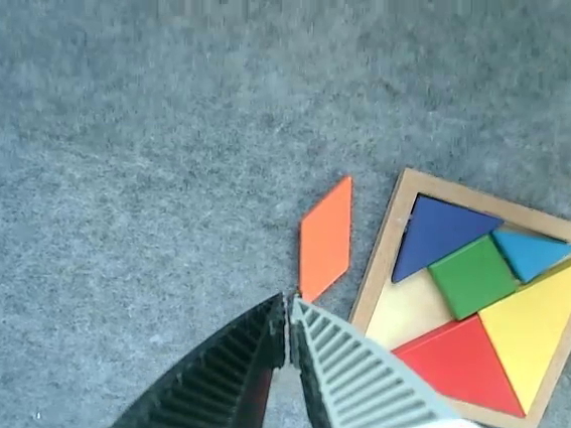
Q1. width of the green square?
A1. 3.6 centimetres

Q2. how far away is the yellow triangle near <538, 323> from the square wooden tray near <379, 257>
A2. 9.4 centimetres

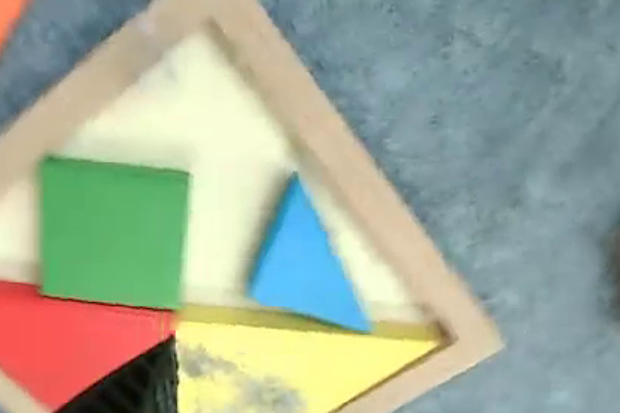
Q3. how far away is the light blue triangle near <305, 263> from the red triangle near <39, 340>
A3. 7.3 centimetres

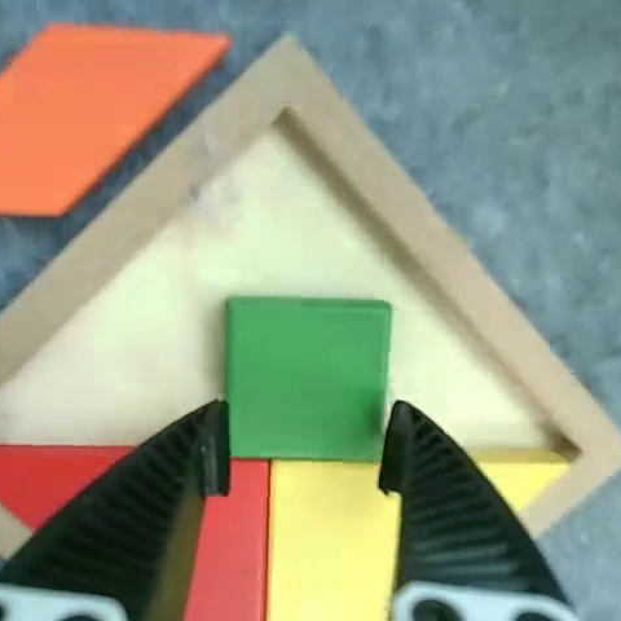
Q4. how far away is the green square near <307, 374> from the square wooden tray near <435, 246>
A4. 3.9 centimetres

